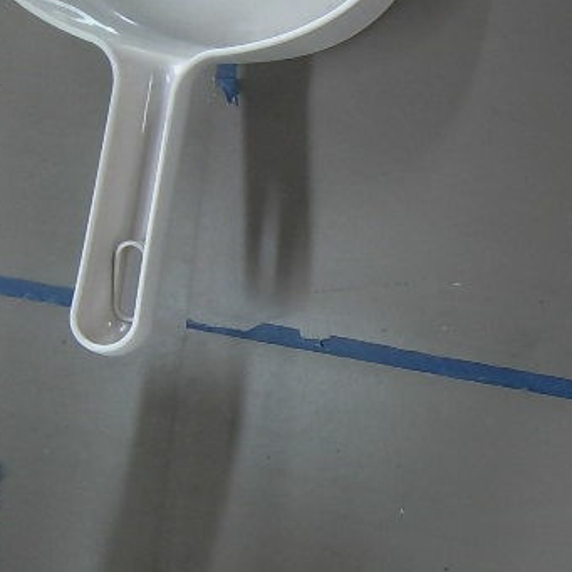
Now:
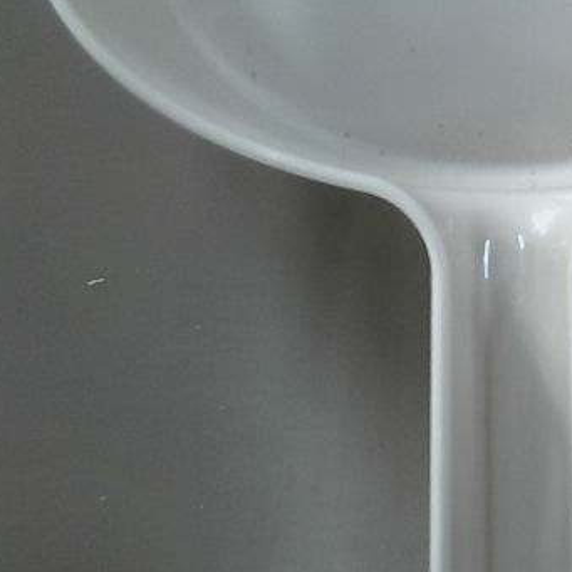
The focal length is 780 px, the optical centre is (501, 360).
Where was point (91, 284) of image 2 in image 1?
out of view
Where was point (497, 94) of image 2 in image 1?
[214, 8]
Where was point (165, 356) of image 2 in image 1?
[28, 134]
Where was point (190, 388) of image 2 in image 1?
[41, 154]
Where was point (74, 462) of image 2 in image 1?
out of view
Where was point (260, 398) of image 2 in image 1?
[78, 163]
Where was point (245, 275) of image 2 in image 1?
[74, 94]
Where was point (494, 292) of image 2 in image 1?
[151, 97]
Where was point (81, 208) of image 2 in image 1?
out of view
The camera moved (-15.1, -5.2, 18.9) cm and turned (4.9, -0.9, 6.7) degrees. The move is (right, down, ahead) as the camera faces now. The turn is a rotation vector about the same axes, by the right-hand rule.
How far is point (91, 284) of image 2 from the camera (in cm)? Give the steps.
In image 1: out of view, so can't triangulate
Estimated depth ~ 22.1 cm
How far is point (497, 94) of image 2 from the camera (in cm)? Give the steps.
In image 1: (214, 8)
Lens distortion: small
Corrected for the turn = (214, 8) rotated by (-4.9, 0.9, -6.7) degrees = (203, 120)
Parallax in x = 203 - 497 = -294 px
Pixels from centre = 203 - 501 = -298 px
Depth = (focal length * move right - pixels from centre * move ahead) / parallax = (780 * (-15.1) - (-298) * 18.9) / (-294) = (-11778 - (-5632.2)) / (-294) = -6145.8 / (-294) = 20.9 cm
